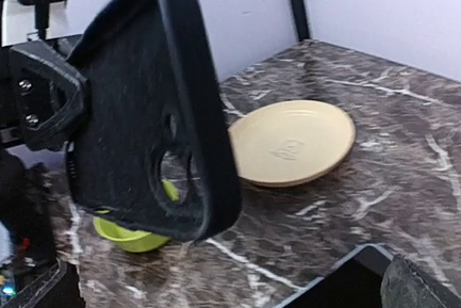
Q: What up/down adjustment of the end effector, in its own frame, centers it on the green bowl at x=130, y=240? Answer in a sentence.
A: The up/down move of the end effector in its own frame that lines it up with the green bowl at x=130, y=240 is 23.7 cm down.
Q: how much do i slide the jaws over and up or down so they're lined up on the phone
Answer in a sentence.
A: To point right at the phone, I need to shift 10.0 cm to the right and 21.8 cm down.
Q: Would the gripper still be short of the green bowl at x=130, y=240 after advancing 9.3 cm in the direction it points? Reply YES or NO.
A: YES
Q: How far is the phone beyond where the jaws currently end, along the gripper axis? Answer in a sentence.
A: In the pointing direction, the distance still to close between the jaws and the phone is 12.6 cm.
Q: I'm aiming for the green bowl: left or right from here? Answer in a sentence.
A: The green bowl is positioned to the gripper's left.
